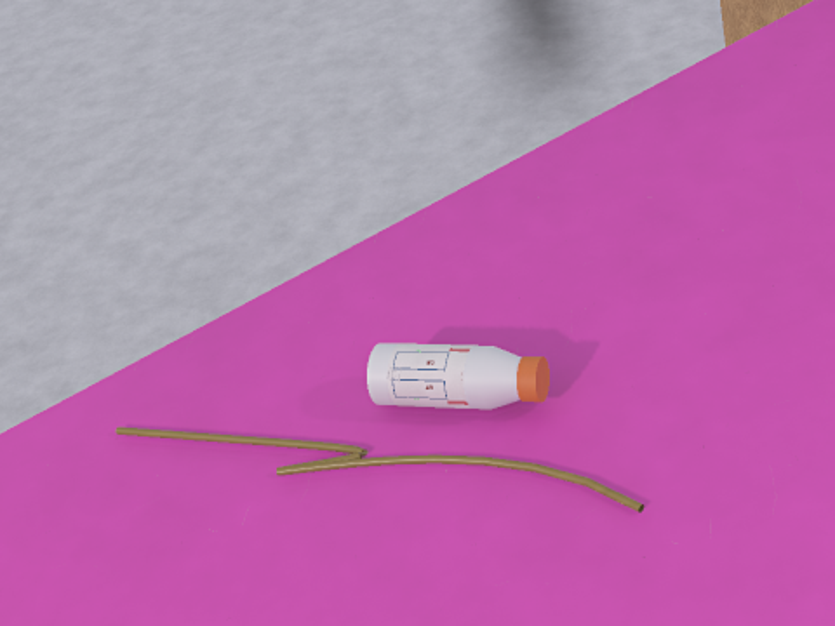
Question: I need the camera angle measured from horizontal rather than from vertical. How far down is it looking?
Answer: 37 degrees

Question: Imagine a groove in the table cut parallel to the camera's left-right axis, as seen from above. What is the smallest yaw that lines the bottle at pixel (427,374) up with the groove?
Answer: 19 degrees

